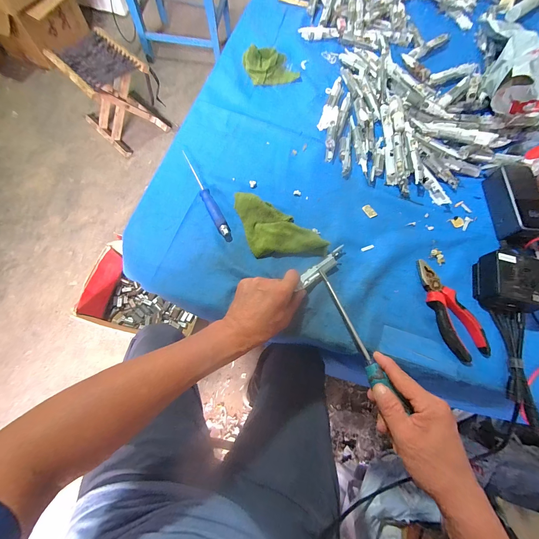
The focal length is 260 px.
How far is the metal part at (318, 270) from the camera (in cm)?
40.8
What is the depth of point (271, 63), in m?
0.525
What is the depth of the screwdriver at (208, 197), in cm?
44.5
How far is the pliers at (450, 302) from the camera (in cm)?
39.4
